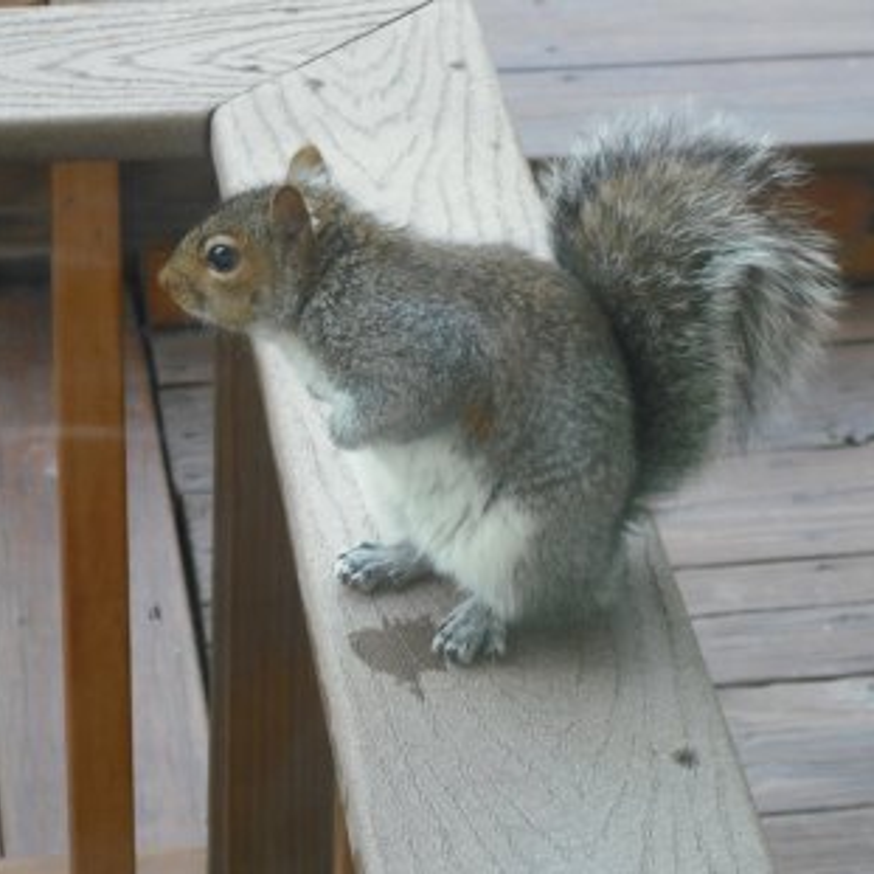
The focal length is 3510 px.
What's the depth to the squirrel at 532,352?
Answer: 1.54 meters.
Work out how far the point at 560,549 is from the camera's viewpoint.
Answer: 1.55 meters.
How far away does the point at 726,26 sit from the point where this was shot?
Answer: 2.72 meters.
